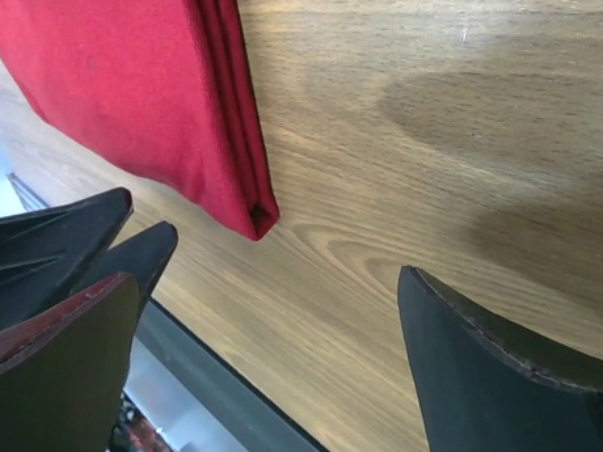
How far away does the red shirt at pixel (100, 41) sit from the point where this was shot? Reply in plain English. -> In camera coordinates, the red shirt at pixel (100, 41) has a depth of 22 centimetres.
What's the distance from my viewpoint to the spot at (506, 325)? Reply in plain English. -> The camera depth at the spot at (506, 325) is 10 centimetres.
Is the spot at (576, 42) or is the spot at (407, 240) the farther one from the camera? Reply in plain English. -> Between the spot at (576, 42) and the spot at (407, 240), the more distant from the lens is the spot at (407, 240).
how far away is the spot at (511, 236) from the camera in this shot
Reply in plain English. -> The spot at (511, 236) is at a depth of 14 centimetres.
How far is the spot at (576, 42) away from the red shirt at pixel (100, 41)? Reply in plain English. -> The segment joining the spot at (576, 42) and the red shirt at pixel (100, 41) has a length of 19 centimetres.
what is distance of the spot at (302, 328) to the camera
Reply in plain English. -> The spot at (302, 328) lies at roughly 28 centimetres from the camera.
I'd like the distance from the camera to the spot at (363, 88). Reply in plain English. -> In this image, the depth of the spot at (363, 88) is roughly 15 centimetres.
